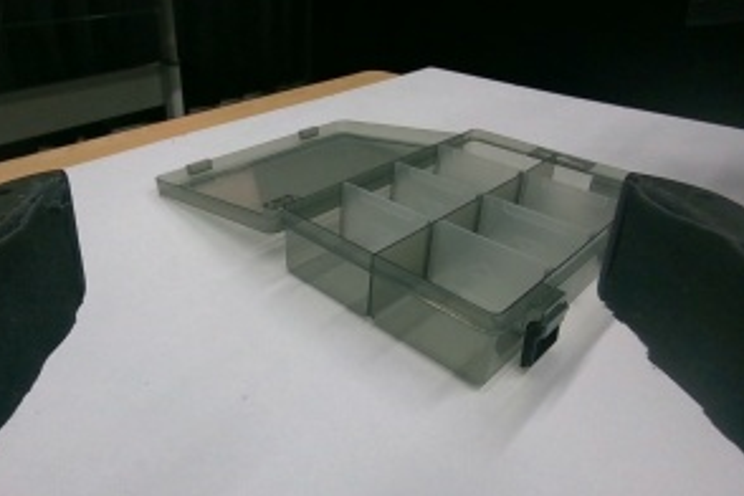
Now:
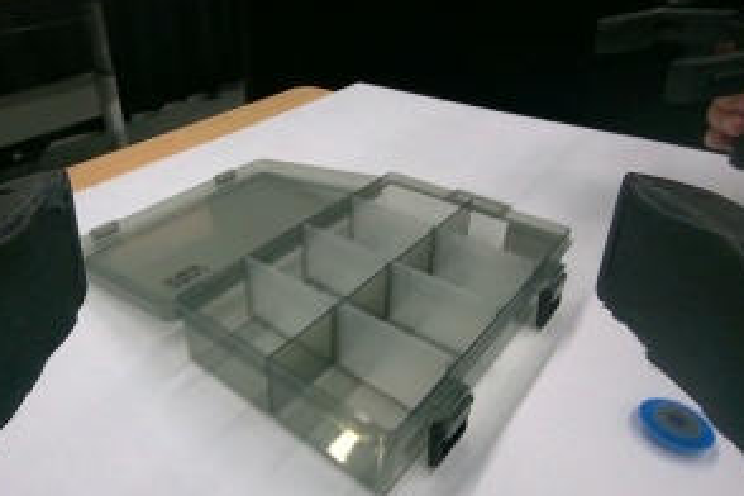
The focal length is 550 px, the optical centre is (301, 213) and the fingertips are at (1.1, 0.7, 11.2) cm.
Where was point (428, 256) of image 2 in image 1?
[515, 196]
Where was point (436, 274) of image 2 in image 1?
[526, 207]
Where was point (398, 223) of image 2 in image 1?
[486, 167]
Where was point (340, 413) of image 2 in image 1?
[449, 298]
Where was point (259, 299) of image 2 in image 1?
[353, 222]
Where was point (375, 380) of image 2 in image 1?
[468, 295]
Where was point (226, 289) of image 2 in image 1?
[321, 213]
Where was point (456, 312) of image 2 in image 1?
[549, 235]
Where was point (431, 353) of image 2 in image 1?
[529, 260]
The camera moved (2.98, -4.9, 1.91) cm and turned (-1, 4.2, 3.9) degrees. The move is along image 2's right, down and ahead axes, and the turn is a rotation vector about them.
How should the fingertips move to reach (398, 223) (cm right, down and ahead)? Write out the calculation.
In image 1: (486, 167)
Lens distortion: small
Corrected for the turn = (486, 167) rotated by (1, -4.2, -3.9) degrees = (439, 148)
Parallax in y = 148 - 223 = -75 px
Pixels from centre = 148 - 213 = -65 px
Depth = (focal length * move down - pixels from centre * move ahead) / parallax = (550 * (-4.9) - (-65) * 1.91) / (-75) = (-2695 - (-124.15)) / (-75) = -2570.85 / (-75) = 34.3 cm
Right of the camera = (x - centre x) * depth / focal length = (398 - 301) * 34.3 / 550 = 6.0 cm
Down from the camera = (y - centre y) * depth / focal length = (223 - 213) * 34.3 / 550 = 0.6 cm
Offset = (right, down, depth) - fingertips = (6.0, 0.6, 34.3) - (1.1, 0.7, 11.2) = (4.9, -0.1, 23.1) cm
Between the fingers? no
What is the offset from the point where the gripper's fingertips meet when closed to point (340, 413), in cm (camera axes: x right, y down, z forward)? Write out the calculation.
In image 1: (449, 298)
Lens distortion: small
Corrected for the turn = (449, 298) rotated by (1, -4.2, -3.9) degrees = (411, 278)
Parallax in y = 278 - 413 = -135 px
Pixels from centre = 278 - 213 = 65 px
Depth = (focal length * move down - pixels from centre * move ahead) / parallax = (550 * (-4.9) - 65 * 1.91) / (-135) = (-2695 - 124.15) / (-135) = -2819.15 / (-135) = 20.9 cm
Right of the camera = (x - centre x) * depth / focal length = (340 - 301) * 20.9 / 550 = 1.5 cm
Down from the camera = (y - centre y) * depth / focal length = (413 - 213) * 20.9 / 550 = 7.6 cm
Offset = (right, down, depth) - fingertips = (1.5, 7.6, 20.9) - (1.1, 0.7, 11.2) = (0.4, 6.9, 9.7) cm
Between the fingers? no
